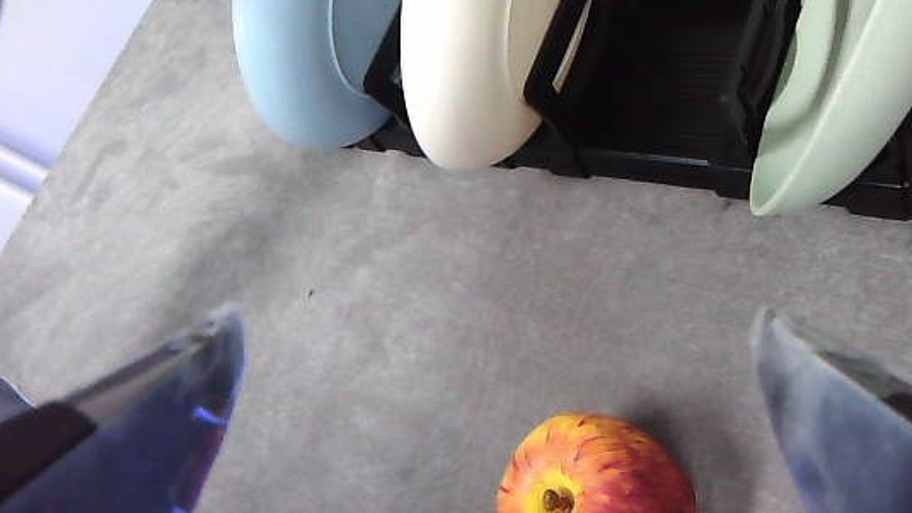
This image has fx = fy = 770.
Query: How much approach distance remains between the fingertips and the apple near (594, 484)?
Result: approximately 10.2 cm
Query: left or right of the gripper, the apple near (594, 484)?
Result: right
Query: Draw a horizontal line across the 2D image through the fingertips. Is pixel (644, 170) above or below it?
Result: above
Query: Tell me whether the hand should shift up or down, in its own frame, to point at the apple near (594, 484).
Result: down
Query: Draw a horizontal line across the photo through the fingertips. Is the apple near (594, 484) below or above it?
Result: below
